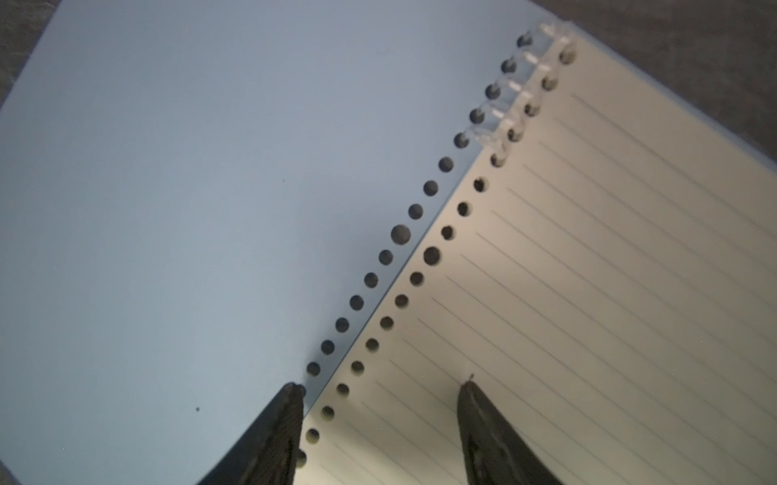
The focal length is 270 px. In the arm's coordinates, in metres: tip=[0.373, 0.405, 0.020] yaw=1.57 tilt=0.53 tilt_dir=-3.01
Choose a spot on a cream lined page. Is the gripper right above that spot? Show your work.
Cream lined page: at (597, 294)
Going straight down, the gripper lands at: (383, 388)
Error right in the picture ≈ 0.075 m
Error up in the picture ≈ 0.034 m
Picture right, in the arm's axes = (cos(yaw), sin(yaw)) = (cos(1.57), sin(1.57)) = (0.001, 1.000)
Picture up, in the arm's axes = (-sin(yaw), cos(yaw)) = (-1.000, 0.001)
Move = error right × picture right + error up × picture up = 0.075 × (0.001, 1.000) + 0.034 × (-1.000, 0.001) = (-0.034, 0.075) m
Target = tip + move = (0.373, 0.405) + (-0.034, 0.075) = (0.339, 0.480) m
Distance to move = √((-0.034)² + 0.075²) = 0.082 m
Lined up (within 0.02 m)? 0.082 ≥ 0.02, so no
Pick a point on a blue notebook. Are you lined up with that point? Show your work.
Blue notebook: at (281, 204)
Going straight down, the gripper lands at: (383, 388)
Error right in the picture ≈ -0.040 m
Error up in the picture ≈ 0.064 m
Picture right, in the arm's axes = (cos(yaw), sin(yaw)) = (cos(1.57), sin(1.57)) = (0.001, 1.000)
Picture up, in the arm's axes = (-sin(yaw), cos(yaw)) = (-1.000, 0.001)
Move = error right × picture right + error up × picture up = -0.040 × (0.001, 1.000) + 0.064 × (-1.000, 0.001) = (-0.064, -0.040) m
Target = tip + move = (0.373, 0.405) + (-0.064, -0.040) = (0.309, 0.365) m
Distance to move = √((-0.064)² + (-0.040)²) = 0.075 m
Lined up (within 0.02 m)? 0.075 ≥ 0.02, so no
